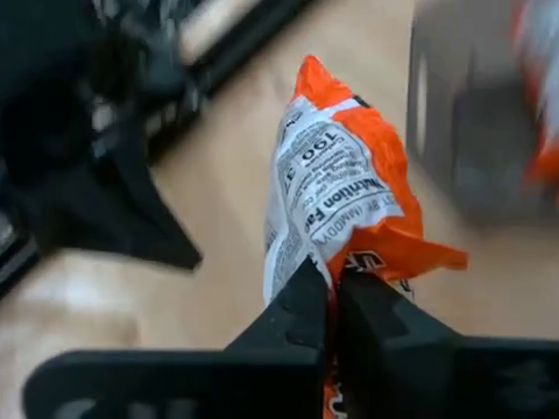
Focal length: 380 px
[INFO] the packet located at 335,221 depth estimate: 92 millimeters
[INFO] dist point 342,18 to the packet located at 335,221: 338 millimeters
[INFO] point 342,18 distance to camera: 367 millimeters
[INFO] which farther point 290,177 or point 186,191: Point 186,191
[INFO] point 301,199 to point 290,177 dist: 9 millimeters
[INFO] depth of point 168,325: 328 millimeters
